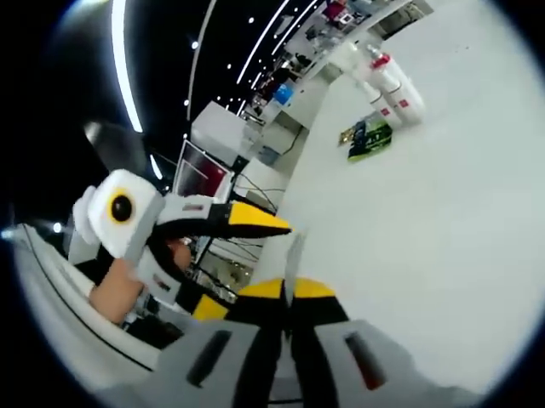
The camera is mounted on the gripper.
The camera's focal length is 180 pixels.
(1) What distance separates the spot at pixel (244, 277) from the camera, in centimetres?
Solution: approximately 252.6 cm
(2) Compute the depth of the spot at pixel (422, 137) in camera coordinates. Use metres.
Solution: approximately 0.217 m
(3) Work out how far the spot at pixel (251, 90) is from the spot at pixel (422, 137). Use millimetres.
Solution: approximately 5681 mm
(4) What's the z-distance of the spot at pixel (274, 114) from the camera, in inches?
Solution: approximately 125.2 in
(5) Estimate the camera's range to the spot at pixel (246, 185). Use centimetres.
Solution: approximately 201.8 cm
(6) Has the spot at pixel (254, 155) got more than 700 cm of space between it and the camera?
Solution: no
